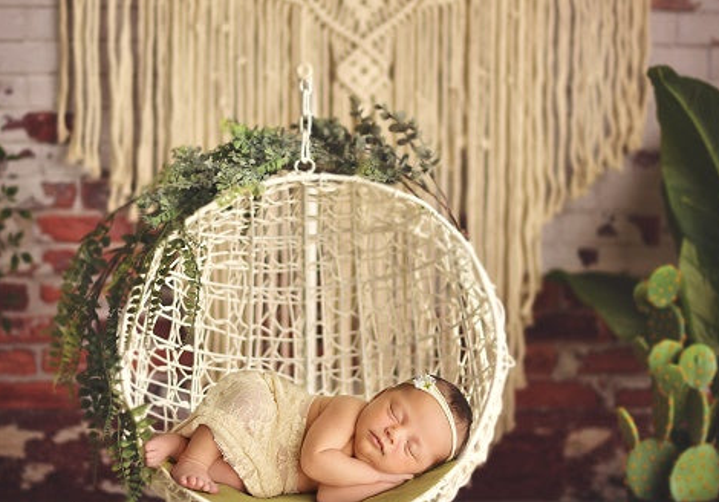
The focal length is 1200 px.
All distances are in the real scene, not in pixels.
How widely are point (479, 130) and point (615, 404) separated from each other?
0.81 m

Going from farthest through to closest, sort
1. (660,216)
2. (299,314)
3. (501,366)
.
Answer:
(660,216) > (299,314) > (501,366)

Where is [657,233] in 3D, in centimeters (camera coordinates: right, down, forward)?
(78, -5, 317)

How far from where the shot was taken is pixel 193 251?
2.21m

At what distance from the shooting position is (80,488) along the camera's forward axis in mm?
3055

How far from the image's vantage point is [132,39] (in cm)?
303

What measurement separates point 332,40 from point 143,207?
2.99 feet

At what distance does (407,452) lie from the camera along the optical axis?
7.28ft

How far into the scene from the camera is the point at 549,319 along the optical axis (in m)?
3.16

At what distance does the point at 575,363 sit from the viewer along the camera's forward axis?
316 centimetres

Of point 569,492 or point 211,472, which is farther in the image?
point 569,492

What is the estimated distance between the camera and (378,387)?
2.63 metres

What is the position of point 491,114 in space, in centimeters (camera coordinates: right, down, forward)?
(33, -35, 306)

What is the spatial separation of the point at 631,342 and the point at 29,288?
1.50 m

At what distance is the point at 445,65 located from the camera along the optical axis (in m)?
3.04

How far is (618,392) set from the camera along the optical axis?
3.17 m

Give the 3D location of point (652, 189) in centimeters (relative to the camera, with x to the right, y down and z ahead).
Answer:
(77, -16, 317)

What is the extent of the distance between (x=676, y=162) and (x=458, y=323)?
2.30ft

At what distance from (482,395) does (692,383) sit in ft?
1.80

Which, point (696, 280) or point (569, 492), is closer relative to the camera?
point (696, 280)

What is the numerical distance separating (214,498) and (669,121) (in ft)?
4.32

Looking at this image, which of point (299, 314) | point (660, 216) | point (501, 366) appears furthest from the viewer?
point (660, 216)

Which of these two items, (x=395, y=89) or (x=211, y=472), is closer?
(x=211, y=472)
